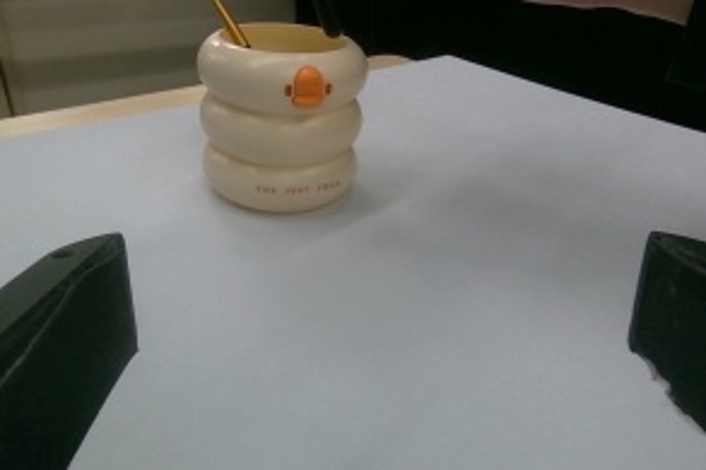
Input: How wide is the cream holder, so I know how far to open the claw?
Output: 0.096 meters
